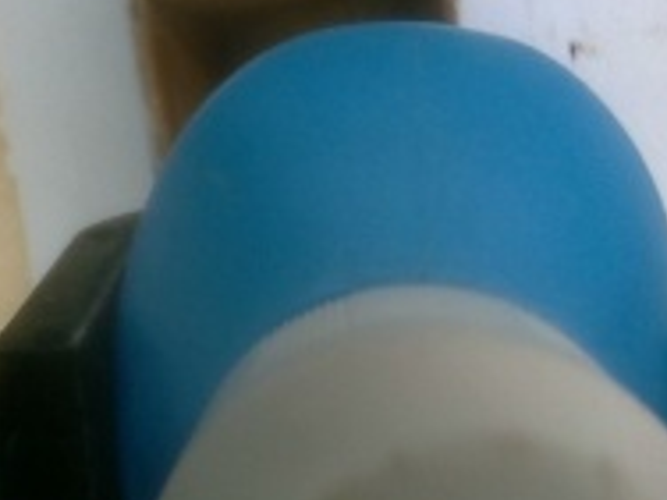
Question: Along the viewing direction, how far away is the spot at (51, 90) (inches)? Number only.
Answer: 16.2

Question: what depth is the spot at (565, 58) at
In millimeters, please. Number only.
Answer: 395

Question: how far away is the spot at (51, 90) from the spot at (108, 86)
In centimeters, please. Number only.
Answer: 3.2

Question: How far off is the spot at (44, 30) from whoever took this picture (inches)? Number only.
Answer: 16.0

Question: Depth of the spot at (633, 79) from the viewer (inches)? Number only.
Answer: 15.6

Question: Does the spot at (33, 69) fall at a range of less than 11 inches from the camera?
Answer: No.

